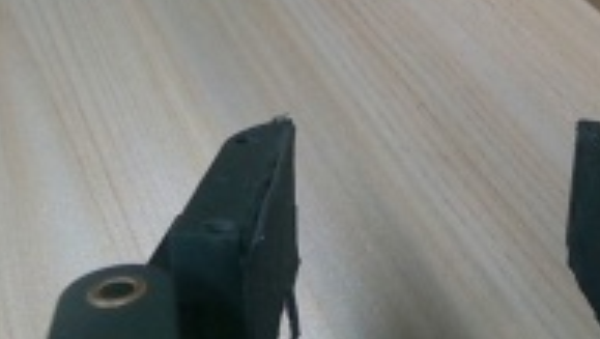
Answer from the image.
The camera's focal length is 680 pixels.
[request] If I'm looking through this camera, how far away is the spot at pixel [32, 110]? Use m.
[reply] around 0.180 meters
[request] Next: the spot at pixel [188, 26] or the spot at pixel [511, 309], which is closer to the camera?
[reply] the spot at pixel [511, 309]
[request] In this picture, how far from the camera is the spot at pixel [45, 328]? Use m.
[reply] around 0.148 meters
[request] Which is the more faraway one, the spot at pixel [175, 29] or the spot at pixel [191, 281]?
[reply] the spot at pixel [175, 29]
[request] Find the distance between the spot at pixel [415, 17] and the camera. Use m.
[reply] around 0.165 meters
